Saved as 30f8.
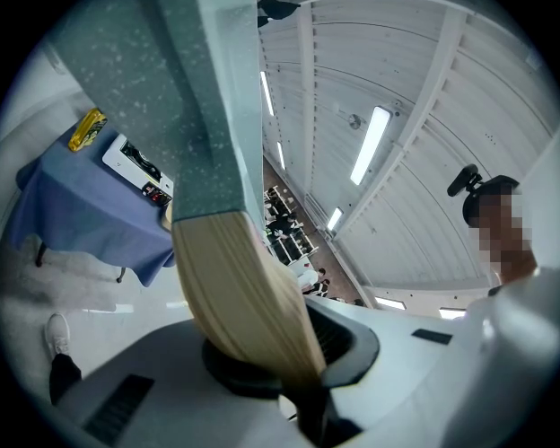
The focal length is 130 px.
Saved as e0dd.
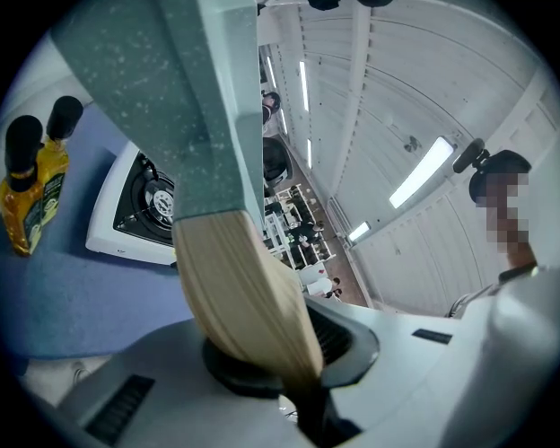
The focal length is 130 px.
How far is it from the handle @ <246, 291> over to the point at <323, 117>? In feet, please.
13.4
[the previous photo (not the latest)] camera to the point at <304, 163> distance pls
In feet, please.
12.7
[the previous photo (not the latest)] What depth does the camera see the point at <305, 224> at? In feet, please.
14.7
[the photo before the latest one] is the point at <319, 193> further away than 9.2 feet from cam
yes
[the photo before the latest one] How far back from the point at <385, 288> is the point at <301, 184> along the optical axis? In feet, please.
6.9
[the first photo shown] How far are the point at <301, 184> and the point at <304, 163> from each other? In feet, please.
2.9
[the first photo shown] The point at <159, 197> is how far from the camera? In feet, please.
1.5
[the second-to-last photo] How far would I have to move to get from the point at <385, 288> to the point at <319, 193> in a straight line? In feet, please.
10.6
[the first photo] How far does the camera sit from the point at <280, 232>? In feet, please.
9.6
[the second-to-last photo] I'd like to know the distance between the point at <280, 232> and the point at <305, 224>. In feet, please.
5.8
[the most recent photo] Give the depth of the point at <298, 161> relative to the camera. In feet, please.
15.2
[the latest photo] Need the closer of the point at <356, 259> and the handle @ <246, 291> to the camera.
handle @ <246, 291>
